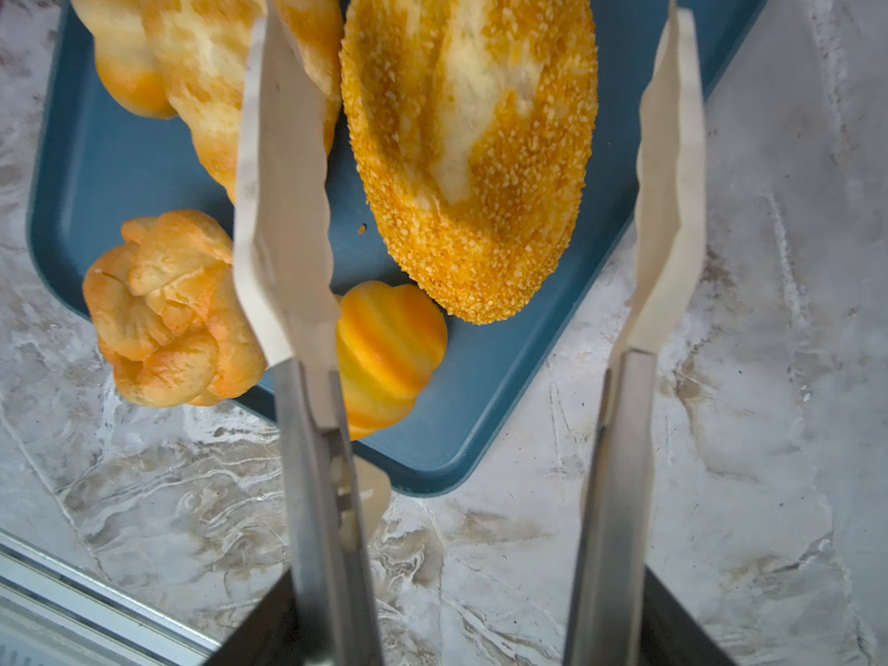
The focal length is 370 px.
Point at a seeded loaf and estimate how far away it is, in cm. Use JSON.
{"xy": [473, 172], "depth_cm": 10.9}
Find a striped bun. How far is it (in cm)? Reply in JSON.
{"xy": [387, 346], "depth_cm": 16.7}
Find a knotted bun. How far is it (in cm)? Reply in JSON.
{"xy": [168, 311], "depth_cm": 16.9}
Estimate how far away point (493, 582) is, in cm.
25.1
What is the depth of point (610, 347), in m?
0.206
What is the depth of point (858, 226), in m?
0.182
